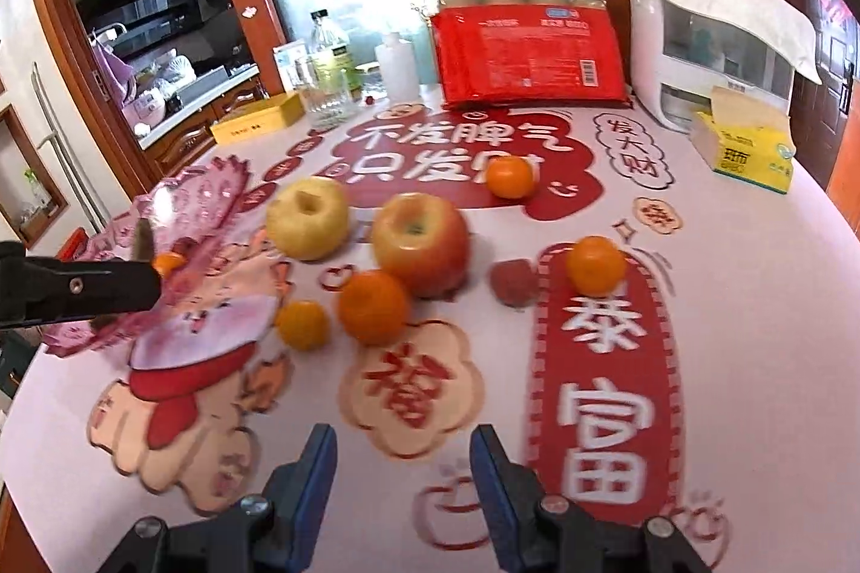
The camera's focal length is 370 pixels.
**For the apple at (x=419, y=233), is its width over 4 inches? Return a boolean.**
False

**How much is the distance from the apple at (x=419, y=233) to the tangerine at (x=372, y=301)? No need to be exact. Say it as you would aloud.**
Two inches.

